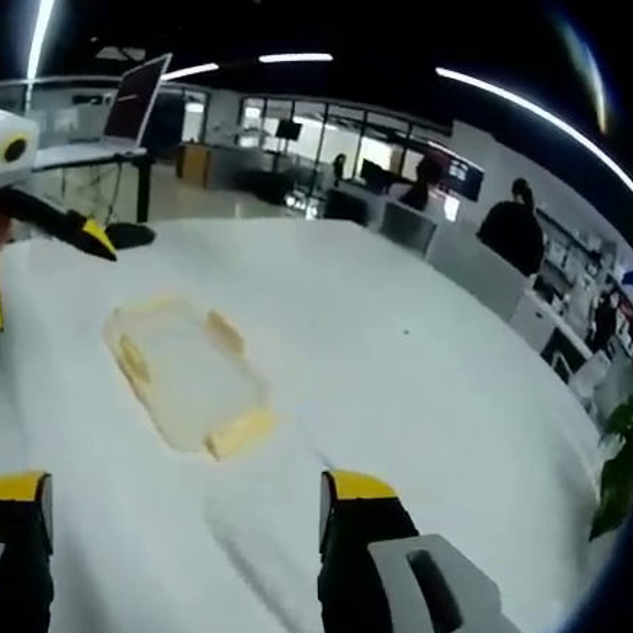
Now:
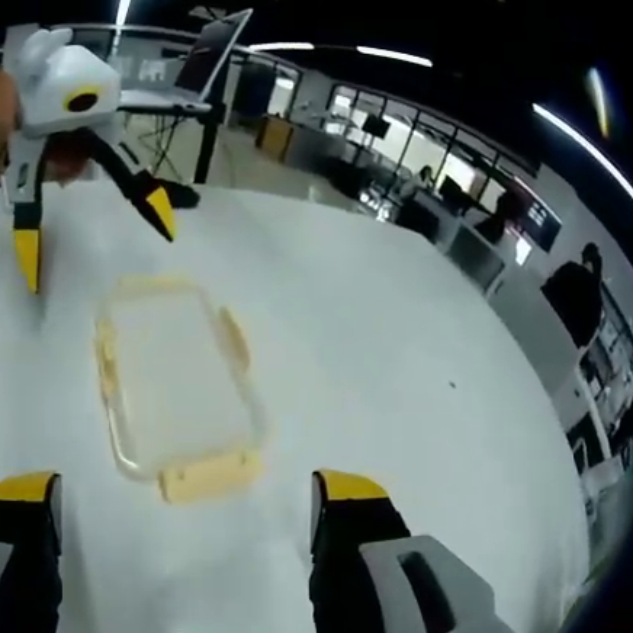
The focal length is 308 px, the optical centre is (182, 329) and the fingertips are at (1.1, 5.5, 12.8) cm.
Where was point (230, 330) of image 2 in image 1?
[219, 327]
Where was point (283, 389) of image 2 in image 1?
[275, 362]
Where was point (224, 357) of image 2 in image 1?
[219, 349]
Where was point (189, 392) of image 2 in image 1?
[204, 378]
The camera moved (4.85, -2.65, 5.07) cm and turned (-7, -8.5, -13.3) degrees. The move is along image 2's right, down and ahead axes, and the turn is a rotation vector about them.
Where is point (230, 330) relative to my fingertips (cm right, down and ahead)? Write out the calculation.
Match in image 1: (219, 327)
Lens distortion: small
With the camera's turn undone = (219, 327) rotated by (7, 8.5, 13.3) degrees = (270, 303)
Disparity in x = 270 − 230 = 40 px
Pixels from centre = 270 − 182 = 88 px
Depth = (focal length × move right − pixels from centre × move ahead) ÷ disparity = (308 × 4.85 − 88 × 5.07) ÷ 40 = (1493.8 − 446.16) ÷ 40 = 1047.64 ÷ 40 = 26.2 cm
Right of the camera = (x − centre x) × depth ÷ focal length = (230 − 182) × 26.2 ÷ 308 = 4.1 cm
Down from the camera = (y − centre y) × depth ÷ focal length = (330 − 329) × 26.2 ÷ 308 = 0.1 cm
From the fingertips = (right, down, depth) − fingertips = (4.1, 0.1, 26.2) − (1.1, 5.5, 12.8) = (3.0, -5.4, 13.4) cm
Would the fingertips close on that exact spot? no
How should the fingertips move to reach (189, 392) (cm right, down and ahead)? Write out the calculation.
Match in image 1: (204, 378)
Lens distortion: small
With the camera's turn undone = (204, 378) rotated by (7, 8.5, 13.3) degrees = (242, 350)
Disparity in x = 242 − 189 = 53 px
Pixels from centre = 242 − 182 = 60 px
Depth = (focal length × move right − pixels from centre × move ahead) ÷ disparity = (308 × 4.85 − 60 × 5.07) ÷ 53 = (1493.8 − 304.2) ÷ 53 = 1189.6 ÷ 53 = 22.4 cm
Right of the camera = (x − centre x) × depth ÷ focal length = (189 − 182) × 22.4 ÷ 308 = 0.5 cm
Down from the camera = (y − centre y) × depth ÷ focal length = (392 − 329) × 22.4 ÷ 308 = 4.6 cm
From the fingertips = (right, down, depth) − fingertips = (0.5, 4.6, 22.4) − (1.1, 5.5, 12.8) = (-0.6, -0.9, 9.6) cm
Would the fingertips close on that exact spot? no
